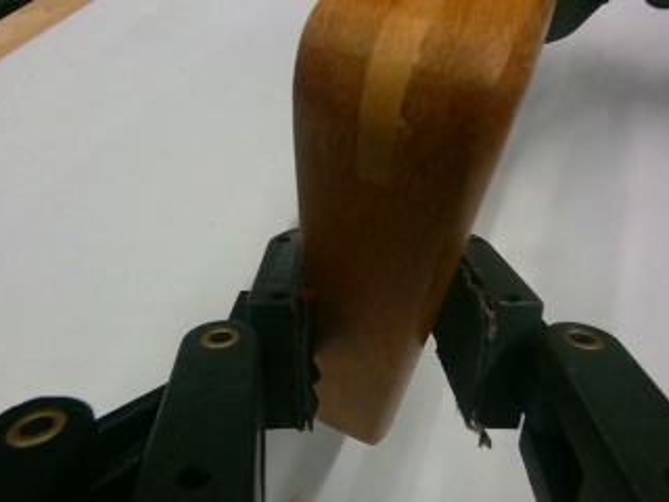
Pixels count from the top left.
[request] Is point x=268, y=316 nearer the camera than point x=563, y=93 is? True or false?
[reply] true
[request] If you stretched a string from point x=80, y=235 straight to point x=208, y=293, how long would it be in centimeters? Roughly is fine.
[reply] 8 centimeters
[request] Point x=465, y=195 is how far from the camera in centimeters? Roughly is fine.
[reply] 6 centimeters
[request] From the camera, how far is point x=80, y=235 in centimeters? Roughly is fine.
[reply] 23 centimeters
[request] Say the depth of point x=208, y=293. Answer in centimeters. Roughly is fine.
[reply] 20 centimeters
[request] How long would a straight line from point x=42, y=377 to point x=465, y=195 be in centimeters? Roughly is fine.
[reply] 19 centimeters
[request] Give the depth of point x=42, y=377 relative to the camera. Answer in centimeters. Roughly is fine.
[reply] 18 centimeters
